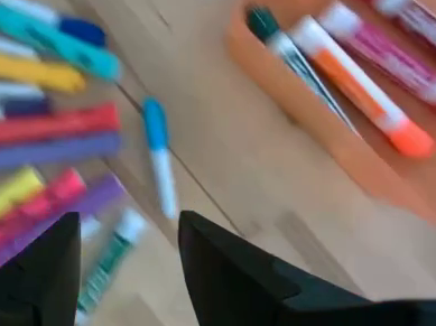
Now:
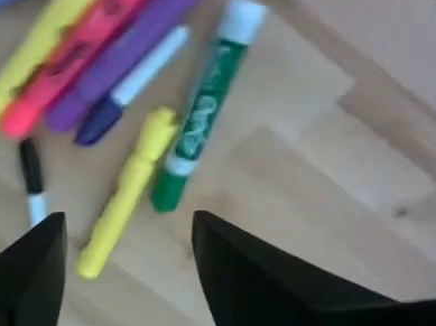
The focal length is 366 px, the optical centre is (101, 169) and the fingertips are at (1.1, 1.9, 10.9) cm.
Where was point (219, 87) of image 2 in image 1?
[110, 266]
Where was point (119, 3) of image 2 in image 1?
[57, 196]
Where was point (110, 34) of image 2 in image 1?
[46, 214]
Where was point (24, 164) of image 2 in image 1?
out of view
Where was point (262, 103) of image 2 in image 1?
[139, 283]
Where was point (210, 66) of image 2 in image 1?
[106, 250]
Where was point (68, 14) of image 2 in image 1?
[20, 191]
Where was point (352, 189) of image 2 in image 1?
out of view
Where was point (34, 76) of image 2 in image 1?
out of view
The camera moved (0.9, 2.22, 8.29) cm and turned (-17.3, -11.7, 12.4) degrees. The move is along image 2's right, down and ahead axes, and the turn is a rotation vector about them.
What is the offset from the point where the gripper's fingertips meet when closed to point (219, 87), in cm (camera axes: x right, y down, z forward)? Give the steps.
Same point in image 1: (110, 266)
Lens distortion: small
Corrected for the turn = (110, 266) rotated by (17.3, 11.7, -12.4) degrees = (194, 143)
Disparity in y = 143 - 87 = 56 px
Pixels from centre = 143 - 169 = -26 px
Depth = (focal length * move down - pixels from centre * move ahead) / disparity = (366 * 2.22 - (-26) * 8.29) / 56 = (812.52 - (-215.54)) / 56 = 1028.06 / 56 = 18.4 cm
Right of the camera = (x - centre x) * depth / focal length = (219 - 101) * 18.4 / 366 = 5.9 cm
Down from the camera = (y - centre y) * depth / focal length = (87 - 169) * 18.4 / 366 = -4.1 cm
Offset = (right, down, depth) - fingertips = (5.9, -4.1, 18.4) - (1.1, 1.9, 10.9) = (4.8, -6.0, 7.5) cm
Would the fingertips close on that exact spot? no
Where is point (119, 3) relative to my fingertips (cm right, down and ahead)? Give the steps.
Same point in image 1: (57, 196)
Lens distortion: small
Corrected for the turn = (57, 196) rotated by (17.3, 11.7, -12.4) degrees = (127, 85)
Disparity in y = 85 - 3 = 82 px
Pixels from centre = 85 - 169 = -84 px
Depth = (focal length * move down - pixels from centre * move ahead) / disparity = (366 * 2.22 - (-84) * 8.29) / 82 = (812.52 - (-696.36)) / 82 = 1508.88 / 82 = 18.4 cm
Right of the camera = (x - centre x) * depth / focal length = (119 - 101) * 18.4 / 366 = 0.9 cm
Down from the camera = (y - centre y) * depth / focal length = (3 - 169) * 18.4 / 366 = -8.3 cm
Offset = (right, down, depth) - fingertips = (0.9, -8.3, 18.4) - (1.1, 1.9, 10.9) = (-0.2, -10.2, 7.5) cm
Would the fingertips close on that exact spot? no
